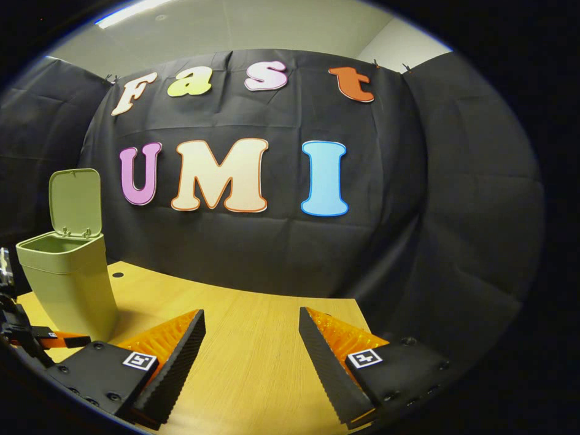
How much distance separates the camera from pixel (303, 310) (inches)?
5.9 in
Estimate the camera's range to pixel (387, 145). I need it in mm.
650 mm
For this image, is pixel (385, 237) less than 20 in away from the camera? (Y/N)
N
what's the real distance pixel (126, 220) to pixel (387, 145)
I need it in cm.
115.0 cm
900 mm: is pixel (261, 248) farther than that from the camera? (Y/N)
N
